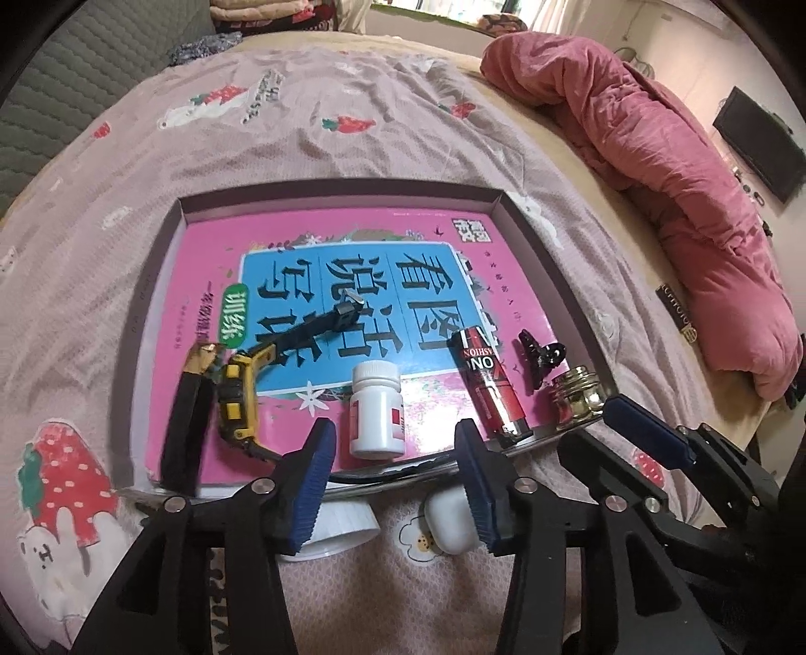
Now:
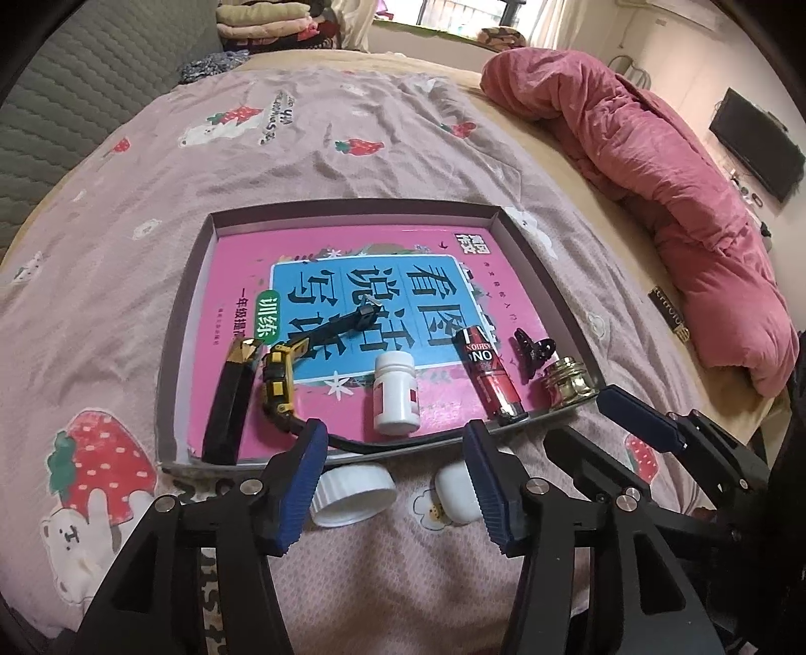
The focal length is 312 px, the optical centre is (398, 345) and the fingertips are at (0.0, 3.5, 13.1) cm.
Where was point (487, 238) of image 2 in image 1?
[488, 224]
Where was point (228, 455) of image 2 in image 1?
[187, 481]
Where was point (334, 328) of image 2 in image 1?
[309, 329]
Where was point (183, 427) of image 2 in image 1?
[141, 445]
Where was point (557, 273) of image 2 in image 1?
[565, 266]
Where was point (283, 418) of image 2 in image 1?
[241, 445]
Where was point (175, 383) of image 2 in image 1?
[131, 394]
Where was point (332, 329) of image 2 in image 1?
[306, 330]
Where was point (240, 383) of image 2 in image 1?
[198, 398]
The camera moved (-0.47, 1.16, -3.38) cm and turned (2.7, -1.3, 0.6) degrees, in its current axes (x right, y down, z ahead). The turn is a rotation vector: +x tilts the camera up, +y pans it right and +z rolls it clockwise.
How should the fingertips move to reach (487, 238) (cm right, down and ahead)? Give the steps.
Match in image 1: (488, 224)
Lens distortion: small
Corrected for the turn = (488, 224) rotated by (-2.7, 1.3, -0.6) degrees = (493, 239)
Disparity in x = 493 − 487 = 6 px, too small to triangulate
Depth by eye ≈ 31.3 cm
Right of the camera ≈ 9.7 cm
Down from the camera ≈ -11.6 cm
Offset = (right, down, depth) − fingertips = (9.7, -11.6, 31.3) − (0.0, 3.5, 13.1) = (9.7, -15.1, 18.2) cm
Between the fingers? no
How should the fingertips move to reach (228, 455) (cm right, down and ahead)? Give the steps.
Match in image 1: (187, 481)
Lens distortion: too large to triangulate
Depth by eye ≈ 14.8 cm
Right of the camera ≈ -9.5 cm
Down from the camera ≈ 6.2 cm
Offset = (right, down, depth) − fingertips = (-9.5, 6.2, 14.8) − (0.0, 3.5, 13.1) = (-9.5, 2.7, 1.7) cm
Between the fingers? no
